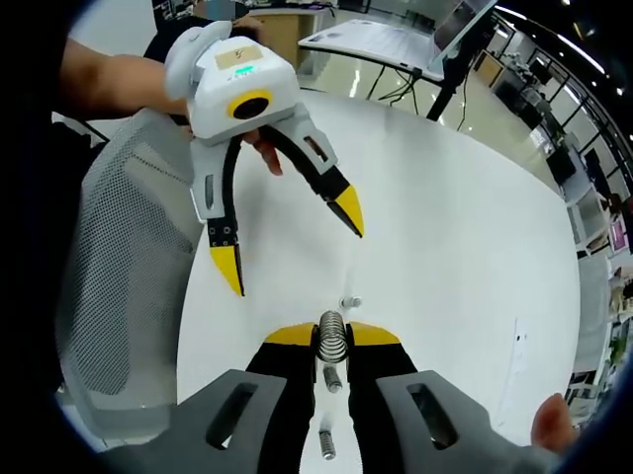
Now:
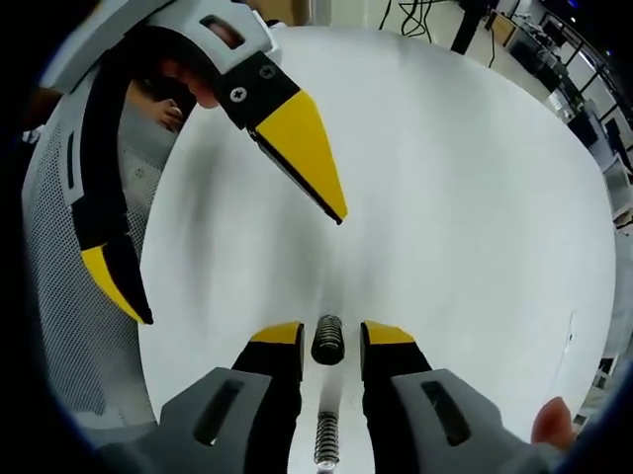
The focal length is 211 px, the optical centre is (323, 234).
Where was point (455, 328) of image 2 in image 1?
[406, 315]
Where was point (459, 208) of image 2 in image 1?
[409, 245]
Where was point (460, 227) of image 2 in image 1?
[409, 256]
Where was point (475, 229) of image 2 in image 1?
[419, 258]
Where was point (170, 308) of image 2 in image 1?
[223, 299]
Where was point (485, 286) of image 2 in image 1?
[426, 292]
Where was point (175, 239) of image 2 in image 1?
hidden
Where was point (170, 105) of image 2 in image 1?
hidden
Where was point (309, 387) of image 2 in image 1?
hidden
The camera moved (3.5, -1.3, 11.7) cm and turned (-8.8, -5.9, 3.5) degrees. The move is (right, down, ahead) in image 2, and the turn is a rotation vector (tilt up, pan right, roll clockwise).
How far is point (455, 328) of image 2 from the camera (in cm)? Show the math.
Same point in image 1: (406, 315)
Lens distortion: too large to triangulate
Depth by eye ≈ 13.0 cm
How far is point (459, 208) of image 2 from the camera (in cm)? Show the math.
Same point in image 1: (409, 245)
Lens distortion: too large to triangulate
Depth by eye ≈ 15.0 cm
